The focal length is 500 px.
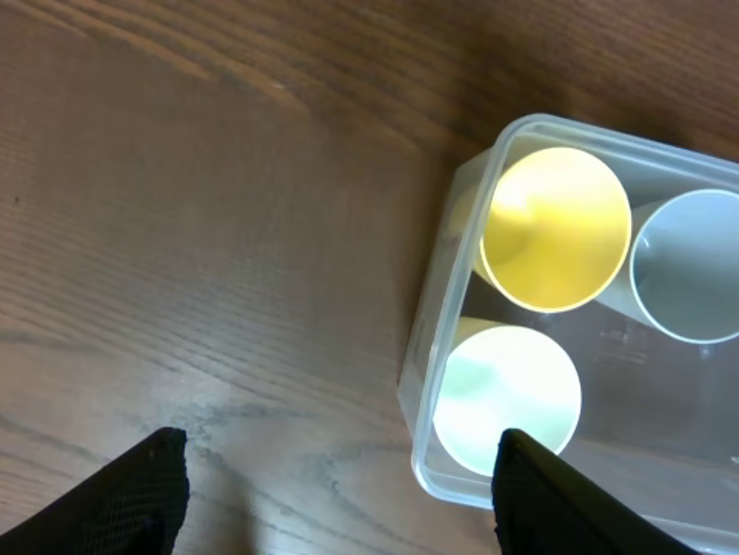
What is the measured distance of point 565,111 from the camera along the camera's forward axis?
13.03 inches

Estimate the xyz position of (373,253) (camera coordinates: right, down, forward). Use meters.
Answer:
(0.002, -0.015, 0.323)

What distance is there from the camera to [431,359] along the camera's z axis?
23.8 cm

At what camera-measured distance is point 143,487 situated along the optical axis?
0.242ft

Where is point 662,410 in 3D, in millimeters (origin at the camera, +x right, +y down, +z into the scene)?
(205, 94, 364)

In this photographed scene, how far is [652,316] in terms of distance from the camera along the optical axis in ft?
0.911

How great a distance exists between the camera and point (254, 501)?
1.079ft

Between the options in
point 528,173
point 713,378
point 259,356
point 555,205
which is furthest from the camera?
point 713,378

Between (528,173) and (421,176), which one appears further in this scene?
(421,176)

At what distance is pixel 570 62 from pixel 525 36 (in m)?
0.034

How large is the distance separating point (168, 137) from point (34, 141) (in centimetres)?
7.9

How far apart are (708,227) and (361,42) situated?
22.5 cm

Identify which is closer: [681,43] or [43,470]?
[43,470]

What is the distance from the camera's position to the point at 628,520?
2.52 inches

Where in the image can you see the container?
[430,370]

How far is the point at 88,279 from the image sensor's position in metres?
0.298

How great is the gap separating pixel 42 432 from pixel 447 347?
0.863 ft

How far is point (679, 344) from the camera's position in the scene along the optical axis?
1.180ft
